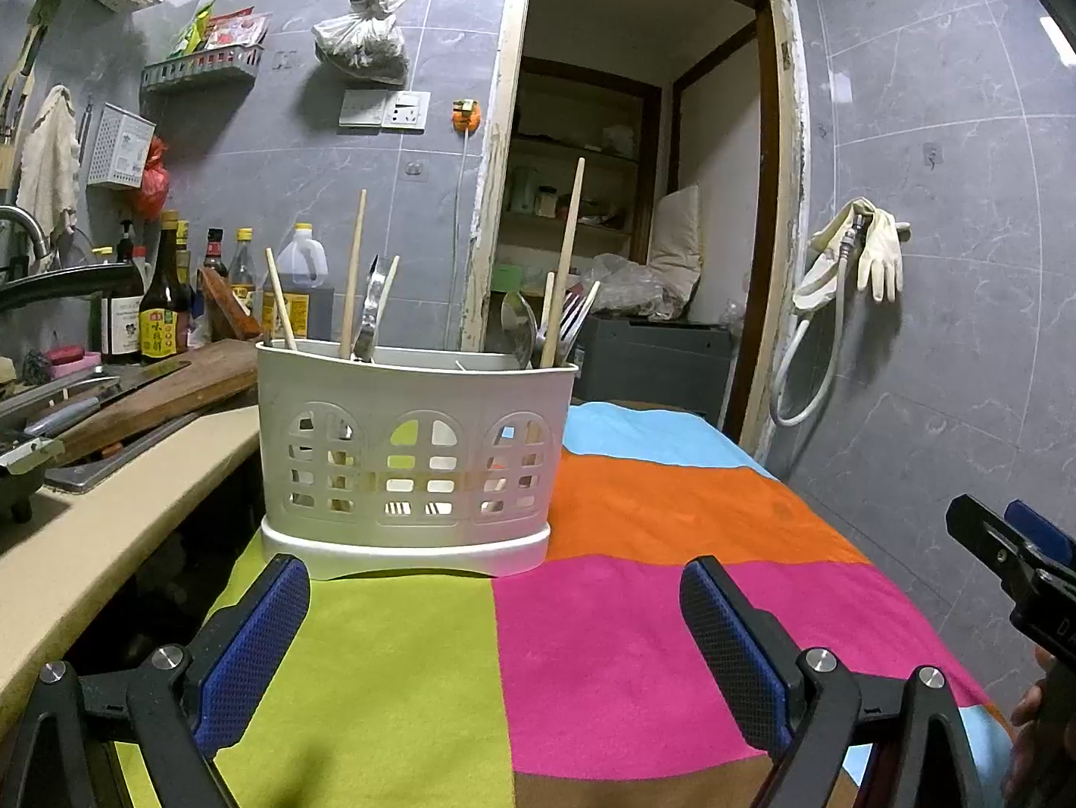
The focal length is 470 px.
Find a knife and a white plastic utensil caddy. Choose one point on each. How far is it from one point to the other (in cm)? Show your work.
Knife: at (132, 393), depth ≈ 44.6 cm
White plastic utensil caddy: at (411, 447), depth ≈ 23.6 cm
Gap across the image ≈ 40.2 cm
Depth gap = 44.6 − 23.6 = 21.0 cm
Distance = √(gap across the image² + depth gap²) = √(40.2² + 21.0²) = 45.4 cm
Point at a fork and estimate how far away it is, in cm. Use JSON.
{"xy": [575, 315], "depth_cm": 29.6}
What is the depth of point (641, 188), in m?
1.919
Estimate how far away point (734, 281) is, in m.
1.336
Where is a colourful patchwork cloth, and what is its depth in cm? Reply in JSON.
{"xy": [602, 636], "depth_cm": 22.5}
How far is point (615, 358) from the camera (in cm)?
128.6
